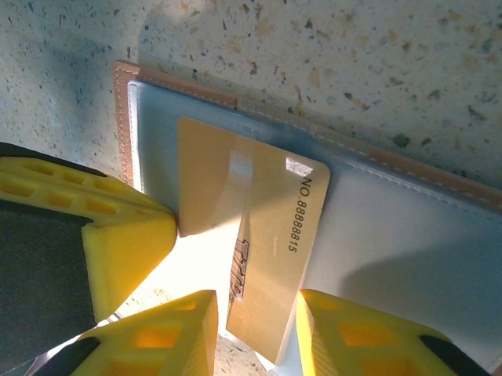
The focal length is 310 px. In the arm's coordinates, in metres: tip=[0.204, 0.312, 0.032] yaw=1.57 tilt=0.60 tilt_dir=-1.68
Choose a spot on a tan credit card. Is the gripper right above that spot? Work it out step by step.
Tan credit card: at (274, 236)
Spot straight below the gripper: (280, 279)
Error right in the picture ~ -0.002 m
Error up in the picture ~ 0.016 m
Picture right, in the arm's axes = (cos(yaw), sin(yaw)) = (cos(1.57), sin(1.57)) = (0.001, 1.000)
Picture up, in the arm's axes = (-sin(yaw), cos(yaw)) = (-1.000, 0.001)
Move = error right * picture right + error up * picture up = -0.002 * (0.001, 1.000) + 0.016 * (-1.000, 0.001) = (-0.016, -0.002) m
New position = tip + move = (0.204, 0.312) + (-0.016, -0.002) = (0.188, 0.310) m
Distance to move = sqrt((-0.016)**2 + (-0.002)**2) = 0.016 m
Lined up (within 0.02 m)? 0.016 < 0.02, so yes
